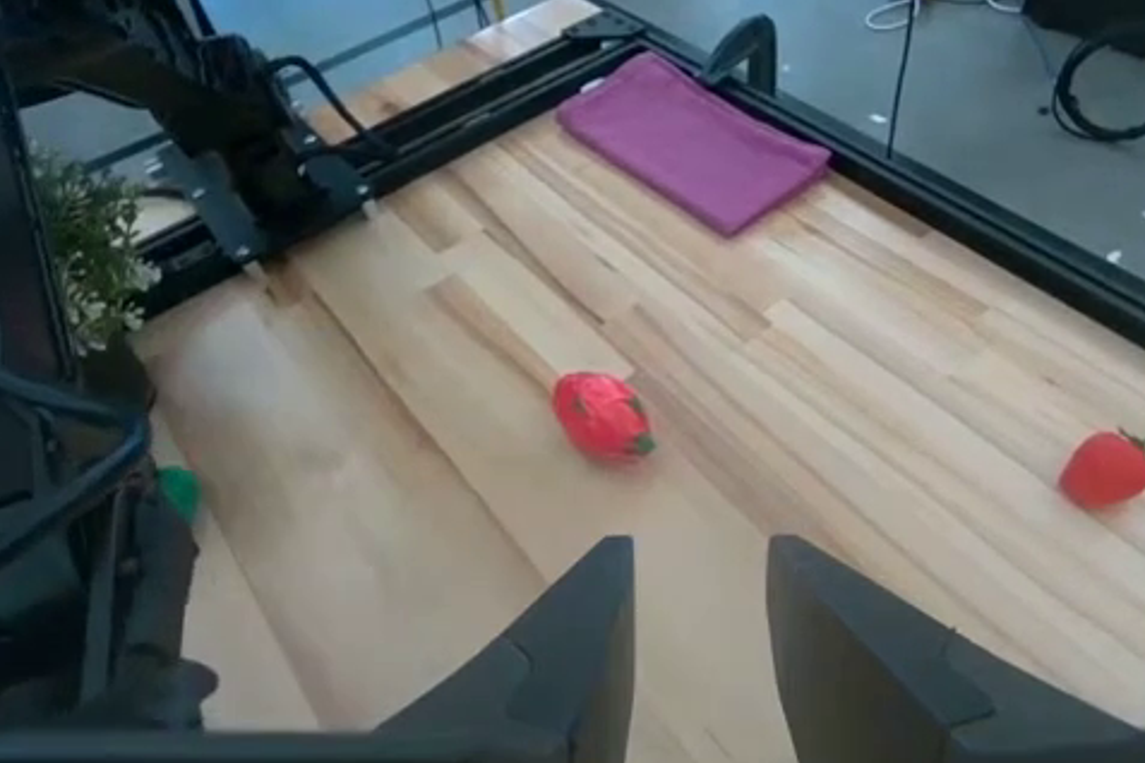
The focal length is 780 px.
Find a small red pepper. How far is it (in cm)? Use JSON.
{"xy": [1110, 471], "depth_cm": 42.3}
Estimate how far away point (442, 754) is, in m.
0.034
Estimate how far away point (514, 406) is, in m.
0.520
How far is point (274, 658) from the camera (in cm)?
43.0
